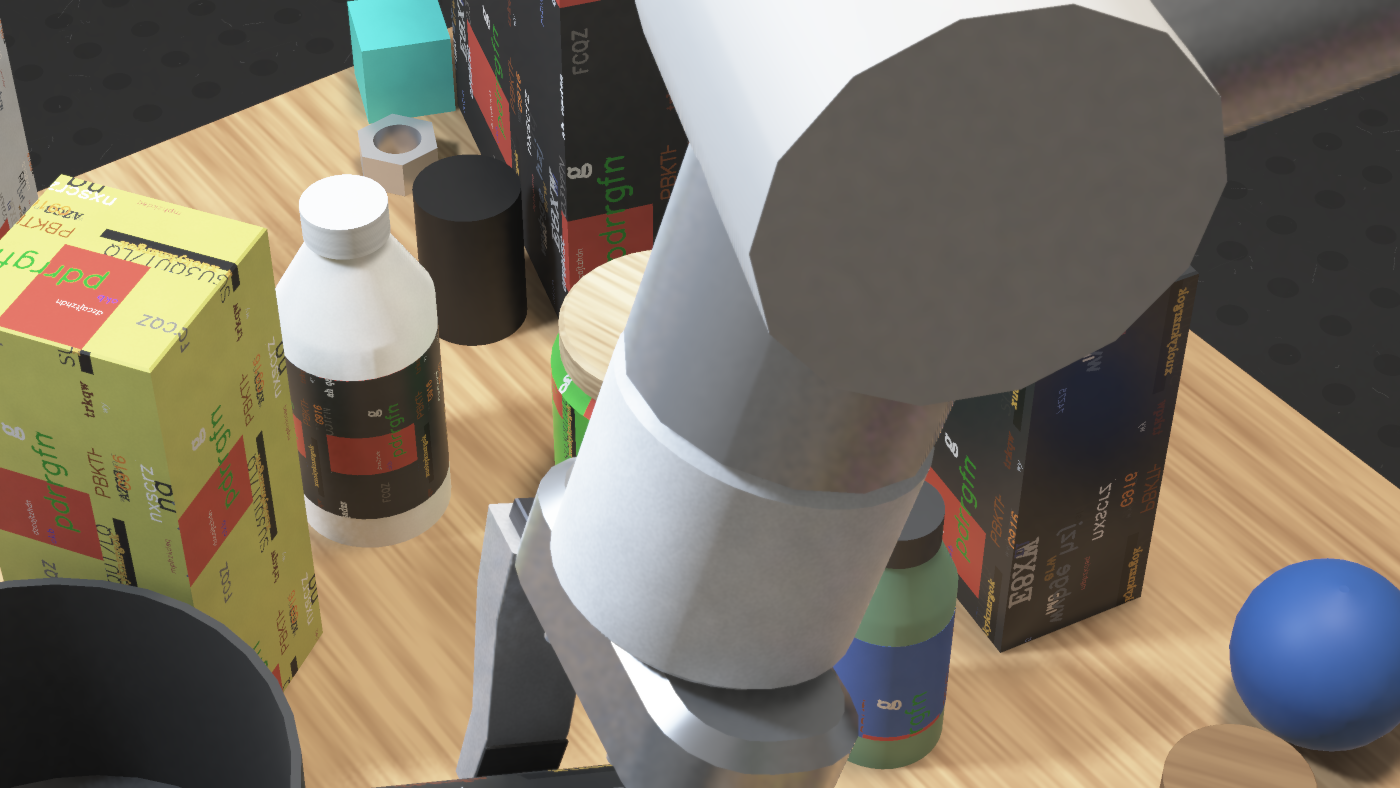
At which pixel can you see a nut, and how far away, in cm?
(397, 151), 112.0 cm

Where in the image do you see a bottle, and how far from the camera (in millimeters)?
(363, 371), 891 millimeters

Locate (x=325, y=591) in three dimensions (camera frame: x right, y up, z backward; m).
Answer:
(-0.135, -0.071, -0.934)

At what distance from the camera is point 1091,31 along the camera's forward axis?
385 mm

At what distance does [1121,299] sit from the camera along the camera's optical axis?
1.395ft

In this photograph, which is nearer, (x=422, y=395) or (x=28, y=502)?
(x=28, y=502)

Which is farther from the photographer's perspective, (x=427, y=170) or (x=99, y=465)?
(x=427, y=170)

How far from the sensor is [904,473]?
0.46m

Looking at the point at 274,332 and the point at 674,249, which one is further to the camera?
the point at 274,332

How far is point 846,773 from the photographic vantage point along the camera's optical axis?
0.87m

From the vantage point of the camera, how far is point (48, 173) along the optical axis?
7.204 feet

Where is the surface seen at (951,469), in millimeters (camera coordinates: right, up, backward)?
(88, -26, -902)

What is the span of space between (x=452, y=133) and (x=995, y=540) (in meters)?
0.36

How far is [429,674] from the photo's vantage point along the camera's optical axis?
0.91 metres

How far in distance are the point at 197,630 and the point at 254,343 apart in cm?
9.1

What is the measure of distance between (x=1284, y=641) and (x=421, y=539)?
0.31m

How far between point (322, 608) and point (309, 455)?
55 mm

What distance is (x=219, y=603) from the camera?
82.9cm

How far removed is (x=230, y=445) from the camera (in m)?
0.81
